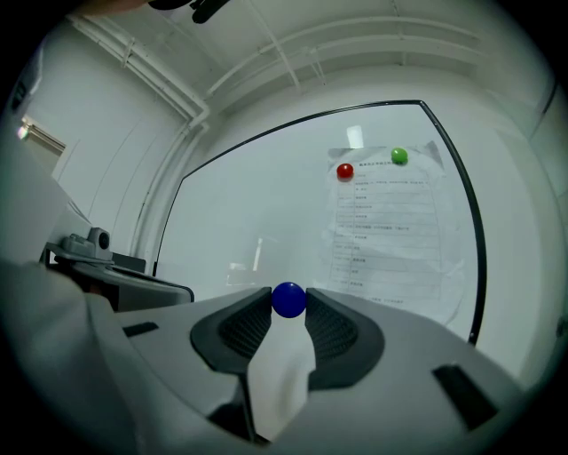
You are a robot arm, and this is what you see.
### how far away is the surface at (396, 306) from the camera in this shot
12.9 centimeters or so.

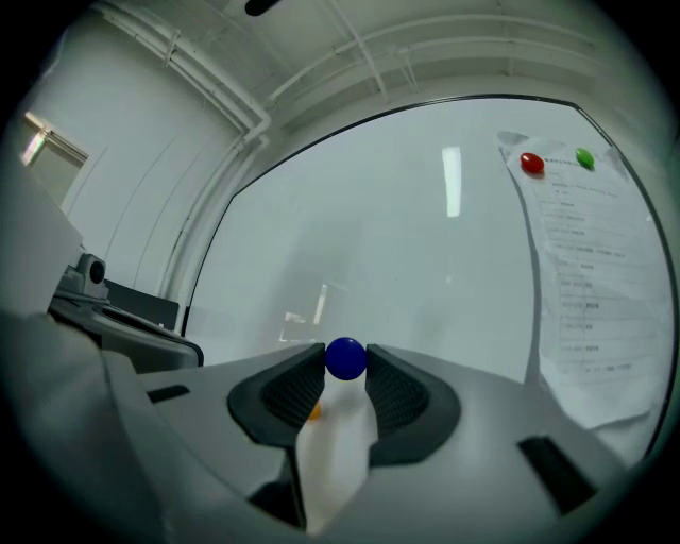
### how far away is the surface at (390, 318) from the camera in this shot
13.4 centimeters or so.

